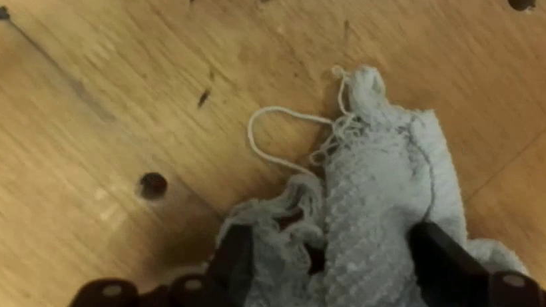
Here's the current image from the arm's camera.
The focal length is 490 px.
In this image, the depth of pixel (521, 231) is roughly 7 in.
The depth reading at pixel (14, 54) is 6 in.
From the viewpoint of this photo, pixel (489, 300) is 4 in away.
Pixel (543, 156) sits 7 in from the camera.
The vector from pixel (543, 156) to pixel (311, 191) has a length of 3 in.
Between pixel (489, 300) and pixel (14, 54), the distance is 6 in.
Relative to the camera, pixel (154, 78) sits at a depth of 6 in.
